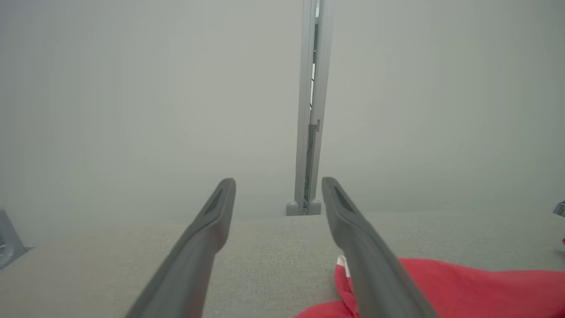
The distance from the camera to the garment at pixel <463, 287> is 18 centimetres.
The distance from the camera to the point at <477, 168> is 70 centimetres.
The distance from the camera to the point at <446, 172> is 70 centimetres.
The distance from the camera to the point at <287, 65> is 55 centimetres.
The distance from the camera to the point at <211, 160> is 62 centimetres.
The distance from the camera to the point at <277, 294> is 25 centimetres.
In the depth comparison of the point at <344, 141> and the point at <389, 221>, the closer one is the point at <389, 221>.
